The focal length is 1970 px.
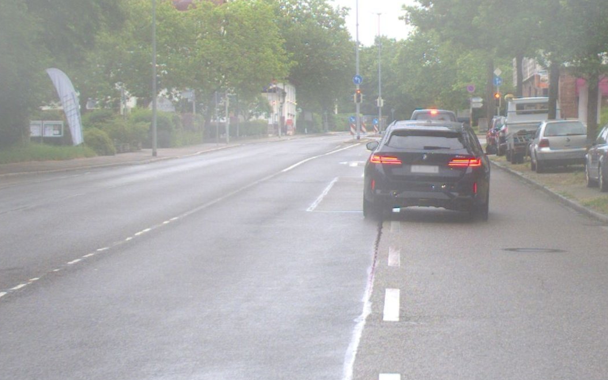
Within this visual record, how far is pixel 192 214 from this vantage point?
29752mm

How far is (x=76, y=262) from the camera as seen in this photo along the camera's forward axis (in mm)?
19719

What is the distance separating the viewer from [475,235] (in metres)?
25.9

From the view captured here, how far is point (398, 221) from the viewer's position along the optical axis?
2866 cm

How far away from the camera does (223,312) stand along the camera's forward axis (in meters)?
14.9

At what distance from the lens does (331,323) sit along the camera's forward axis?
1411 centimetres

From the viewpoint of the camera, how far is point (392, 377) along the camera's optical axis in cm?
1121

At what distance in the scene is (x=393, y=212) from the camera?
95.3 feet

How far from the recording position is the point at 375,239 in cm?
2440

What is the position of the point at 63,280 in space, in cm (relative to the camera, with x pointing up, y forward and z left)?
(-79, 1760, 212)
